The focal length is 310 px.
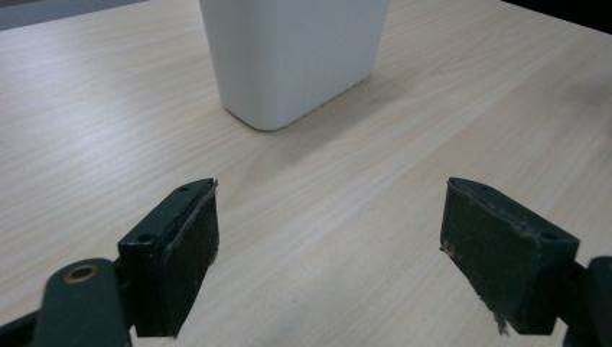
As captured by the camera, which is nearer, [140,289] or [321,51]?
[140,289]

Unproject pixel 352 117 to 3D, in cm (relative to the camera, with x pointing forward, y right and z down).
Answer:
(25.9, 3.9, -4.6)

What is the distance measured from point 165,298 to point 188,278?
0.038 feet

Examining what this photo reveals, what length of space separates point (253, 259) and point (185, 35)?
0.942 feet

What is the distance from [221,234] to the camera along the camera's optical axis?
0.179 m

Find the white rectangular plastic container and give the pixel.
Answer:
[292, 58]

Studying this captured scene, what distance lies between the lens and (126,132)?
0.233m

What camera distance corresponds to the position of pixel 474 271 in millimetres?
84

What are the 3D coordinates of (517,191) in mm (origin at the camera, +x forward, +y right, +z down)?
(214, 145, 12)

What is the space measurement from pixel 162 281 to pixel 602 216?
26.3cm

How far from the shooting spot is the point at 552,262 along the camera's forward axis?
0.064 metres

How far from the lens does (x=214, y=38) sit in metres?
0.207

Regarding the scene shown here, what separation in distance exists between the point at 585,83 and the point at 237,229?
1.253 feet

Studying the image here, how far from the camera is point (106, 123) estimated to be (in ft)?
0.783

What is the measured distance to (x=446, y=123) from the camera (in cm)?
26.2

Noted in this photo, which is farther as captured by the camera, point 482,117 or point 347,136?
point 482,117

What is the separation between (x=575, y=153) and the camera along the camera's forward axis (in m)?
0.245

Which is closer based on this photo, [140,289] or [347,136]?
[140,289]
